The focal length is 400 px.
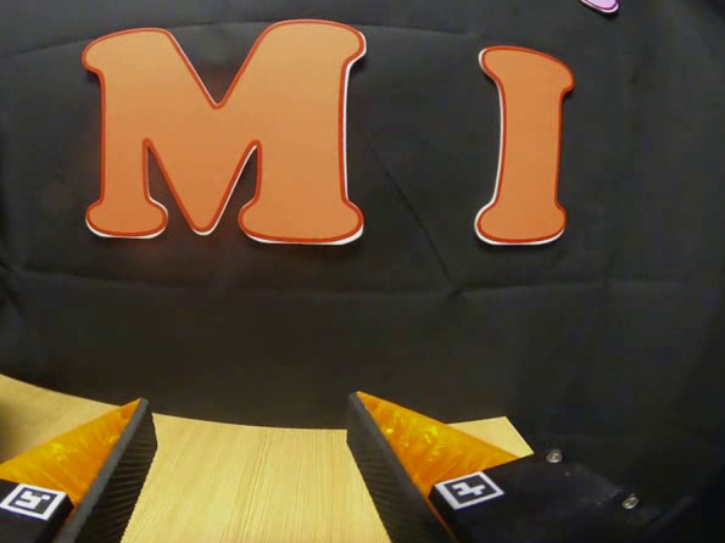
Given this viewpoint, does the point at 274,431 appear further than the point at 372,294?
Yes

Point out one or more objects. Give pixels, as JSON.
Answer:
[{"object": "wooden table", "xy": [246, 537]}]

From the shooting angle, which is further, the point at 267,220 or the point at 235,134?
the point at 267,220

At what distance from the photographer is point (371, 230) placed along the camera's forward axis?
45.5cm

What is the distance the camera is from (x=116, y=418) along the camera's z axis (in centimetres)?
11.3

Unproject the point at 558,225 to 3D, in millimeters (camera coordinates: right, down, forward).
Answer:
(280, -60, 492)

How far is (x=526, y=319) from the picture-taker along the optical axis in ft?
1.781

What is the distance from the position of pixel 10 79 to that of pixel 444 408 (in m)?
0.893

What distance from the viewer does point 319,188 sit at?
1.390 feet

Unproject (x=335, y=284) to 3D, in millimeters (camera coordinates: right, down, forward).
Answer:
(-32, 18, 476)

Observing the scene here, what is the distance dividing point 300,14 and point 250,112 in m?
0.156

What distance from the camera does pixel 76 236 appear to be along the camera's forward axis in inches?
16.08

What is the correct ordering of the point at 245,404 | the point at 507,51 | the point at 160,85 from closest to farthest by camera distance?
the point at 160,85 < the point at 507,51 < the point at 245,404

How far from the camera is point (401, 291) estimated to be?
49.3 cm

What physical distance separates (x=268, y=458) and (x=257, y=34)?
64.3 cm

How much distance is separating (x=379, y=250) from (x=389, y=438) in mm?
357

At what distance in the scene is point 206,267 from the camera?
446mm

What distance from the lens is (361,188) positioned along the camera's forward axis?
17.10 inches
